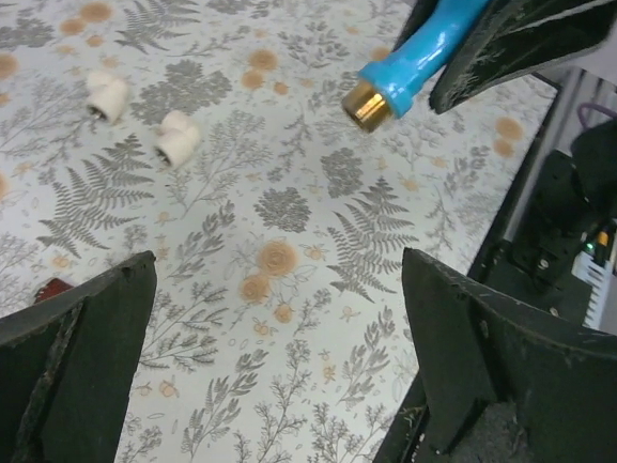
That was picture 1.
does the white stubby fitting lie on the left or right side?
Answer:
Left
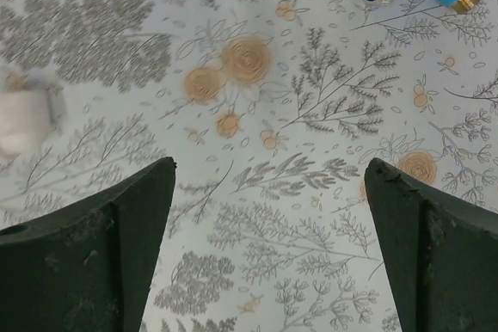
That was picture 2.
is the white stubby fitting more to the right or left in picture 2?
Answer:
Left
